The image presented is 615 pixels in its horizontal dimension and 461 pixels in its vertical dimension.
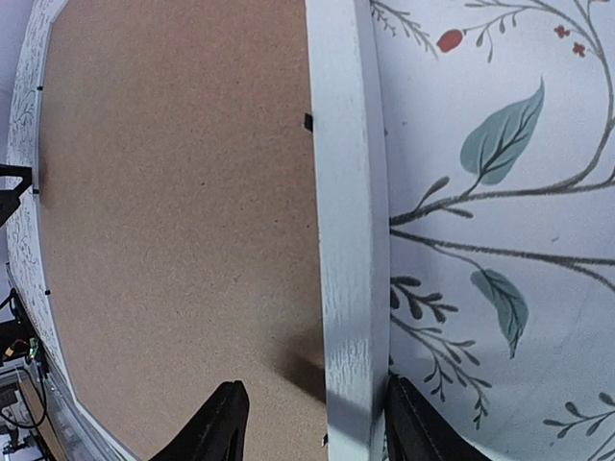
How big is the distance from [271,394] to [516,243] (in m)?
0.101

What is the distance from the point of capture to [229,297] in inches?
4.73

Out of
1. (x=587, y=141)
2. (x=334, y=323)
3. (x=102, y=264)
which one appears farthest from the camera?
(x=102, y=264)

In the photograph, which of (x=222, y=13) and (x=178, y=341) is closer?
(x=222, y=13)

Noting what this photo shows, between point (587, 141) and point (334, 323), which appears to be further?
point (334, 323)

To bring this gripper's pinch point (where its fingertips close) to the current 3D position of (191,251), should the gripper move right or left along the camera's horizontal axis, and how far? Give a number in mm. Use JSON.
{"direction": "left", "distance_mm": 49}

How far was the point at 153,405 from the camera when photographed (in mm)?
169

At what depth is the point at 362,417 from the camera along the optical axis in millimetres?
89

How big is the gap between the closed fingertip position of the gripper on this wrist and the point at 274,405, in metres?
0.033

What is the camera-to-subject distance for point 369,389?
0.088 m

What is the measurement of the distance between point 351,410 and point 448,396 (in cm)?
3.1

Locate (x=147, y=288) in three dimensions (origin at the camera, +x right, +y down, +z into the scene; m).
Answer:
(-0.081, 0.030, 0.149)

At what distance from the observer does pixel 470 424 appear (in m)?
0.083

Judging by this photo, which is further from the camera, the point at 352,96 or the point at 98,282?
the point at 98,282

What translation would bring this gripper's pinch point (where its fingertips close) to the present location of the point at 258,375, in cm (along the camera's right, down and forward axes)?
(-2.1, 0.4, 2.5)

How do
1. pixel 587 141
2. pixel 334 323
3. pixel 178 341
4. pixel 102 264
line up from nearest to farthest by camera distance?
pixel 587 141
pixel 334 323
pixel 178 341
pixel 102 264

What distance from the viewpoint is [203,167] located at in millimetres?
120

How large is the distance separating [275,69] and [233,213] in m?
0.052

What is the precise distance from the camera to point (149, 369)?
16.2cm

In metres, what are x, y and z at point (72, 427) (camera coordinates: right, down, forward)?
(-0.385, 0.324, 0.367)

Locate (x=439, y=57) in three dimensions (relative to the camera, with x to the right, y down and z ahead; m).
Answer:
(0.036, -0.048, 0.077)

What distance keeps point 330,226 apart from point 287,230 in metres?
0.019

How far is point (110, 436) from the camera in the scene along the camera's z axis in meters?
0.234

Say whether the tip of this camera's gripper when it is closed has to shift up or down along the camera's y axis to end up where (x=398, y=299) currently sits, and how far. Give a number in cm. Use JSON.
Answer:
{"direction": "up", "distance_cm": 3.2}

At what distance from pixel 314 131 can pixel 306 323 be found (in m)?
0.060

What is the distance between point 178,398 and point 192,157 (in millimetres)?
125

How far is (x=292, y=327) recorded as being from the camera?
0.351 feet
